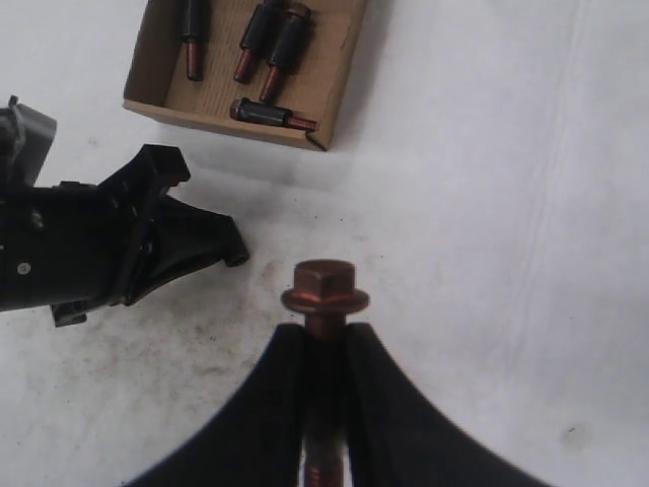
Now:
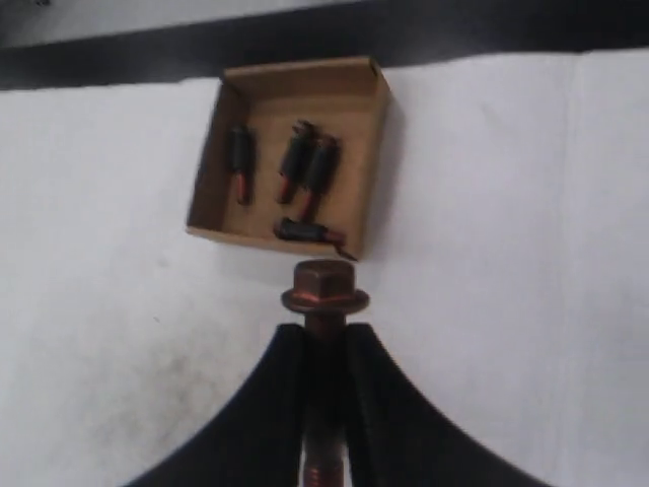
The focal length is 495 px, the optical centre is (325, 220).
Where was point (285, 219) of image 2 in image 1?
[244, 100]
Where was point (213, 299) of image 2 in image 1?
hidden
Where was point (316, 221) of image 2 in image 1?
[281, 103]
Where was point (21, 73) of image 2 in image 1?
out of view
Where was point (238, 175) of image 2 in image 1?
[190, 44]
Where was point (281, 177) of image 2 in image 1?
[242, 50]
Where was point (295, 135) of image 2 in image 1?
[263, 2]
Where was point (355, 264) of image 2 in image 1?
[323, 155]
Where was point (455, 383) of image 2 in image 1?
[423, 283]
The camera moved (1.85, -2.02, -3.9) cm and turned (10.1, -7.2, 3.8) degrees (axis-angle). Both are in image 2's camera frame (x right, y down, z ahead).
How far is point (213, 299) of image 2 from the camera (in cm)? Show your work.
In image 1: hidden, so can't triangulate
Estimated depth ≈ 45.0 cm
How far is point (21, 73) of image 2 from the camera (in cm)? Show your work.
In image 1: out of view, so can't triangulate
Estimated depth ≈ 71.6 cm
